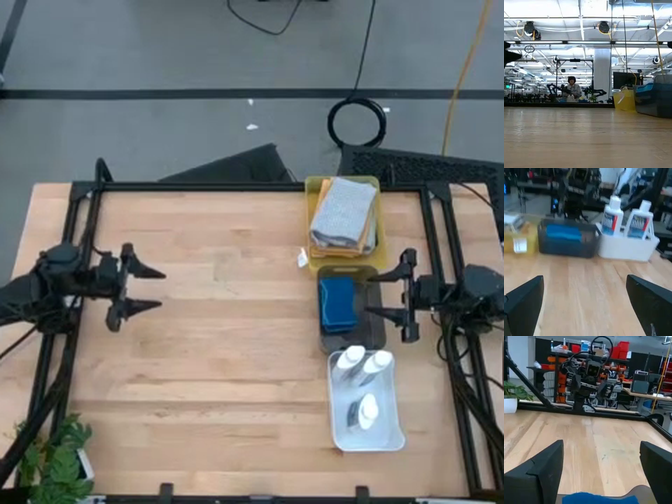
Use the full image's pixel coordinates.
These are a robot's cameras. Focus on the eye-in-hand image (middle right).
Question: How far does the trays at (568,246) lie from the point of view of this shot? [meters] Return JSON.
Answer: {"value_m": 0.462}

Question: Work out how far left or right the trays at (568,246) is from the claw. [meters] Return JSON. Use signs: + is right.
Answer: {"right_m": -0.017}

